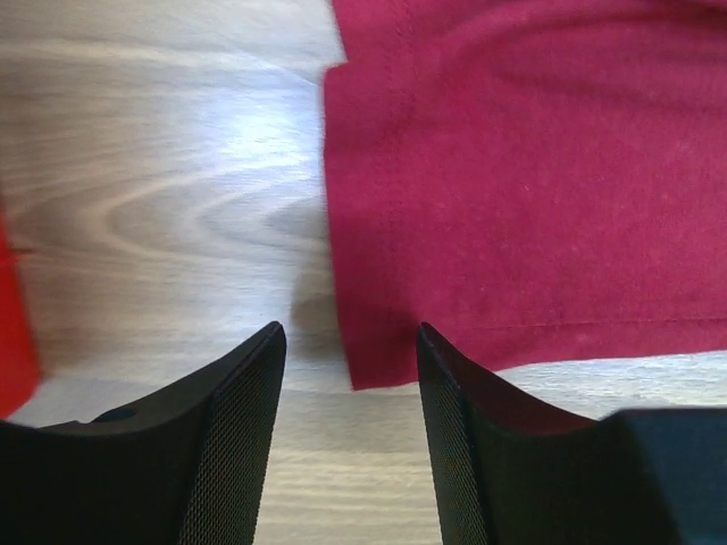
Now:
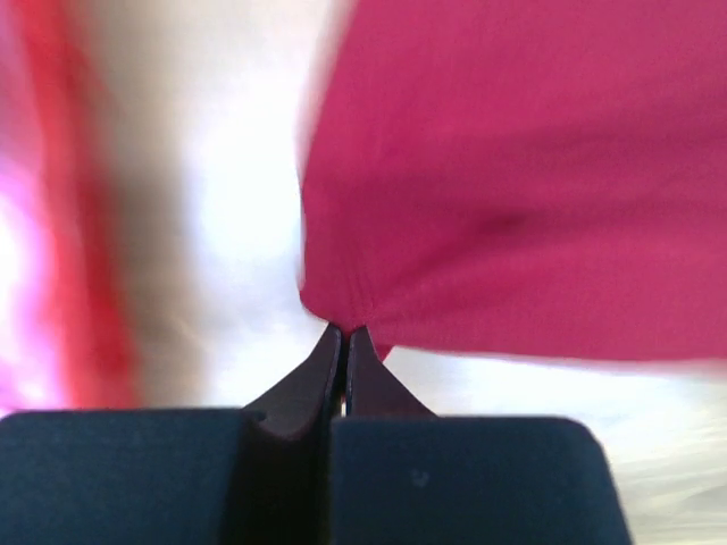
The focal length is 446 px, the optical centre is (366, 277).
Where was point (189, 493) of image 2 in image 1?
on the gripper
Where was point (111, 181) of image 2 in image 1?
out of view
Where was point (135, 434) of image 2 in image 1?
on the gripper
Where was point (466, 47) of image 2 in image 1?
out of view
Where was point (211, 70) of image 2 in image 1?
out of view
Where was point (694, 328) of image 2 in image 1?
out of view
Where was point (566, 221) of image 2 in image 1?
out of view
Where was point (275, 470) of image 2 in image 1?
on the gripper
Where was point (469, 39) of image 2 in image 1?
out of view
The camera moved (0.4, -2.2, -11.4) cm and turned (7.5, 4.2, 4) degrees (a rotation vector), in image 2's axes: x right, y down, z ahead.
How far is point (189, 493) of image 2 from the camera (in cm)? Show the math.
Match in image 1: it moves with the camera, so can't triangulate
Depth ≈ 3.0 cm
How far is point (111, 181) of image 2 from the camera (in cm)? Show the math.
Match in image 1: out of view, so can't triangulate
Depth ≈ 24.5 cm
